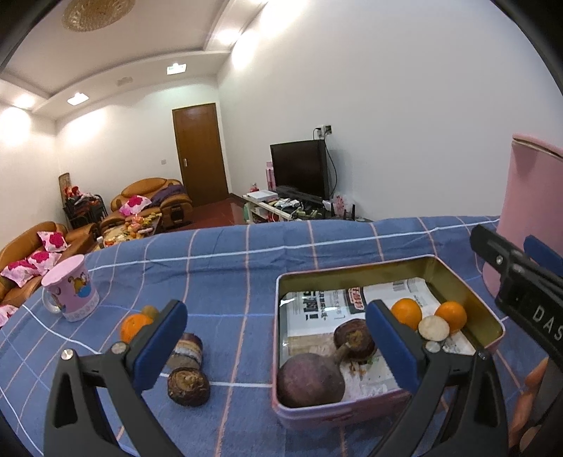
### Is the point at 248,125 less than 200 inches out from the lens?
yes

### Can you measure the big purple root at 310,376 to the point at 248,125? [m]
3.175 meters

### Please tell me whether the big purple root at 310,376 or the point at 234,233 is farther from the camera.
the point at 234,233

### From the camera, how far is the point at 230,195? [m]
4.459 meters

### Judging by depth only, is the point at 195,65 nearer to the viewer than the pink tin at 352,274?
no

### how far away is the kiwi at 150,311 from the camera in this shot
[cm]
22.2 centimeters

